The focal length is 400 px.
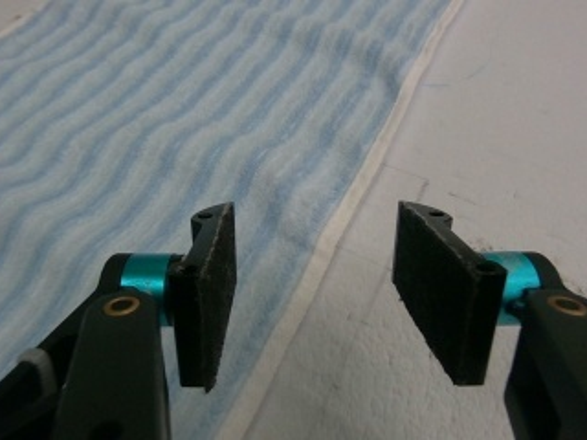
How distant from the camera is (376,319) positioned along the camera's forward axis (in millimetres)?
141

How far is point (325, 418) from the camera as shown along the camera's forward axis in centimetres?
12.3

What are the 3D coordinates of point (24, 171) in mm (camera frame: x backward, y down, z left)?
(-179, -23, 125)

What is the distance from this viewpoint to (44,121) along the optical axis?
19.9cm

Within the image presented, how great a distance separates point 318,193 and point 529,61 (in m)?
0.145

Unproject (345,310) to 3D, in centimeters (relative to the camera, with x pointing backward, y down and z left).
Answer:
(-14.3, 3.2, -1.8)

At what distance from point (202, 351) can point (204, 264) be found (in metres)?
0.016

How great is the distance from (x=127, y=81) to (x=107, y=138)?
48mm

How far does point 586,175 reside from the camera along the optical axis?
174 mm

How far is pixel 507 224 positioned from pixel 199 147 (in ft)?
0.449

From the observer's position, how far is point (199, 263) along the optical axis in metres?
0.077

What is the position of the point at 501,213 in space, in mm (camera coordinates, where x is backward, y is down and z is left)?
(-164, -3, -84)

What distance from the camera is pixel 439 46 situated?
22.8cm

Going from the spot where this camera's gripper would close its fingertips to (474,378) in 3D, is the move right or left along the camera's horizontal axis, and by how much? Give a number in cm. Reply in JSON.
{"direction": "right", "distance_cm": 3.0}

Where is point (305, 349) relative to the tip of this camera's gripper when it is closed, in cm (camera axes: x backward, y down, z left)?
(-2.3, 3.7, 0.0)

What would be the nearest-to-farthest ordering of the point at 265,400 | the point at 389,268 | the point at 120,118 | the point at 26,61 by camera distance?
1. the point at 265,400
2. the point at 389,268
3. the point at 120,118
4. the point at 26,61

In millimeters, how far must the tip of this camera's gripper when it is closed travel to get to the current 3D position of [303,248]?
45

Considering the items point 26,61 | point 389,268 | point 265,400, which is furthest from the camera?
point 26,61

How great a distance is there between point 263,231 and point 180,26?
0.165 metres

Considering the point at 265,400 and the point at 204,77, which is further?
the point at 204,77

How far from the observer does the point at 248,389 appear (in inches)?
5.04

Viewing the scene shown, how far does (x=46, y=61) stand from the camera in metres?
0.233

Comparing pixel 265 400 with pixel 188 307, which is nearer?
pixel 188 307

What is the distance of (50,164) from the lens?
18.1 cm

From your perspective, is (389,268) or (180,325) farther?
(389,268)

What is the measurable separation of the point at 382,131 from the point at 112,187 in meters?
0.127

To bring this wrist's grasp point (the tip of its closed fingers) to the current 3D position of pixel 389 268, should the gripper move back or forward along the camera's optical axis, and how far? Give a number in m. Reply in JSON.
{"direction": "forward", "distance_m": 0.039}
